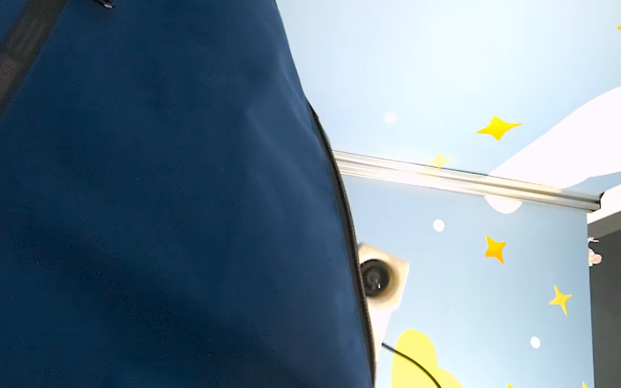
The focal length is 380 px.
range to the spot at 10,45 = 11.2 cm
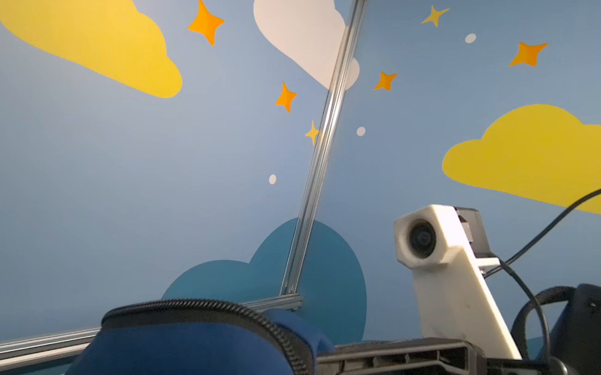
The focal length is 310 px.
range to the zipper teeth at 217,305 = 9.6 cm
